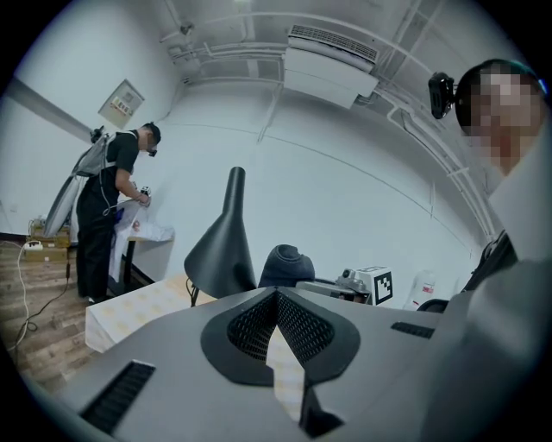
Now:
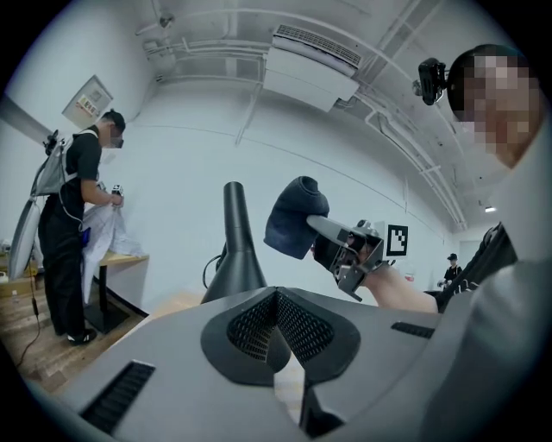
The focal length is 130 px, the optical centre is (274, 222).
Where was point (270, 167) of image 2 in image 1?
[289, 163]
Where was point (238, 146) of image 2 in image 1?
[260, 143]
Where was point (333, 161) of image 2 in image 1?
[354, 158]
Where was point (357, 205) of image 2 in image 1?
[380, 206]
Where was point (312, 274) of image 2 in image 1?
[324, 271]
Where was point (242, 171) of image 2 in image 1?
[263, 167]
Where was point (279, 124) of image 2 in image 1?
[300, 122]
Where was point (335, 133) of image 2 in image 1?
[357, 130]
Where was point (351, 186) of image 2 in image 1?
[372, 184]
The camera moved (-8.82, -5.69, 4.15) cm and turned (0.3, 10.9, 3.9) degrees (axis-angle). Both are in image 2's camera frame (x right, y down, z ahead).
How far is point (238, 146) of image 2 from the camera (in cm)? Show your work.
In image 1: (260, 143)
Lens distortion: too large to triangulate
Depth by eye ≈ 122.8 cm
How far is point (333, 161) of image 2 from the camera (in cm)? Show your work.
In image 1: (354, 158)
Lens distortion: too large to triangulate
Depth by eye ≈ 141.7 cm
